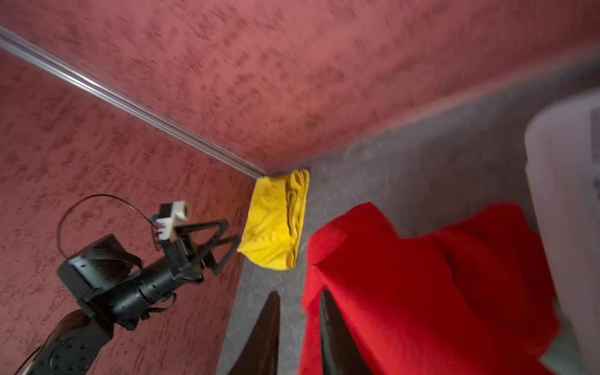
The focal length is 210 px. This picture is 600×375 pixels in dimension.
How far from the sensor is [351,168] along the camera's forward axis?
0.57m

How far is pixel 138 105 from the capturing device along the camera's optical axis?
681 mm

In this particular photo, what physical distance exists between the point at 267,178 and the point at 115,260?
528 millimetres

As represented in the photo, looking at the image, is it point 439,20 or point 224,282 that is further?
point 224,282

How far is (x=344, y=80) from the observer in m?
0.46

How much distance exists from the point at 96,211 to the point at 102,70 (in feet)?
1.21

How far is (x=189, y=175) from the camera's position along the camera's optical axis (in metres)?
0.78

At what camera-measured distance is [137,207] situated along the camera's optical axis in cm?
65.9

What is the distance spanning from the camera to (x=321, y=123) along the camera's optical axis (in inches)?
23.68

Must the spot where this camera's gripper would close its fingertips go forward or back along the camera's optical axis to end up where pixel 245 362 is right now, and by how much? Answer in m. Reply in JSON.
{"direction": "back", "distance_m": 0.035}

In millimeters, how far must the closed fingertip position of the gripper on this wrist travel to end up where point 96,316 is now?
358

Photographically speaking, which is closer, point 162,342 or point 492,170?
point 492,170

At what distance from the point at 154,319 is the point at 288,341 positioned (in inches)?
17.02

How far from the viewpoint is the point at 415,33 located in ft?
1.14

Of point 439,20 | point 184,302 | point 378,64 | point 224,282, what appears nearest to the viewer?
point 439,20

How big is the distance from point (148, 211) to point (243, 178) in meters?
0.36

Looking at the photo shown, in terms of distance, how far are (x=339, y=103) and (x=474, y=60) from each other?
0.844 ft

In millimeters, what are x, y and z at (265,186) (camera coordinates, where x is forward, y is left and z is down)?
(798, 115, 11)

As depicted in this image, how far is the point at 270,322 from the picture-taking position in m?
0.07

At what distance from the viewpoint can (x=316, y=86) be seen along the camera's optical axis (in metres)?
0.48

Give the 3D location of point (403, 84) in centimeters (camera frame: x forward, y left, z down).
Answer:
(43.9, -22.5, -19.2)

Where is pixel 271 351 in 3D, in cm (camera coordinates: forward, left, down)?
(7.1, 0.8, 5.3)

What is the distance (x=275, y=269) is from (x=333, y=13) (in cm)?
60.8

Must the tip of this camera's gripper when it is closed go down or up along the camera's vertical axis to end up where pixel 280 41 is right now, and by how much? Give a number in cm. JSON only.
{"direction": "up", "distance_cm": 30.6}

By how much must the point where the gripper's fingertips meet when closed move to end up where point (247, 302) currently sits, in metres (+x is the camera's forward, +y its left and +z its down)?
(0.597, 0.160, 0.318)

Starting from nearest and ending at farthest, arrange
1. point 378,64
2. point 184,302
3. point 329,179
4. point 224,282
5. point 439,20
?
1. point 439,20
2. point 378,64
3. point 329,179
4. point 184,302
5. point 224,282
